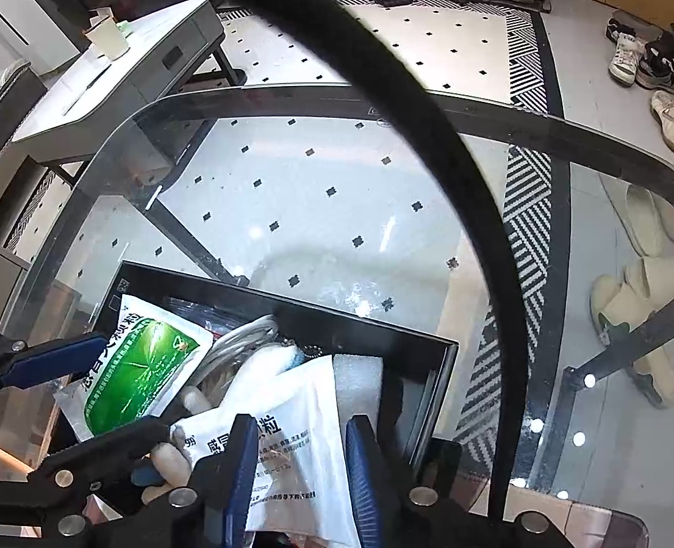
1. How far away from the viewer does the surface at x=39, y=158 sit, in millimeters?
923 millimeters.
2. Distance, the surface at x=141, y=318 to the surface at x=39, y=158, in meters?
1.246 meters.
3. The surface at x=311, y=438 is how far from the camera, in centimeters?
11.5 centimeters.
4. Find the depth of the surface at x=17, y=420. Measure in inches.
10.8 inches.
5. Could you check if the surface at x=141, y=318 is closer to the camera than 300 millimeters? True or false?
True.
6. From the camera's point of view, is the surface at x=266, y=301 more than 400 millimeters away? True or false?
False.
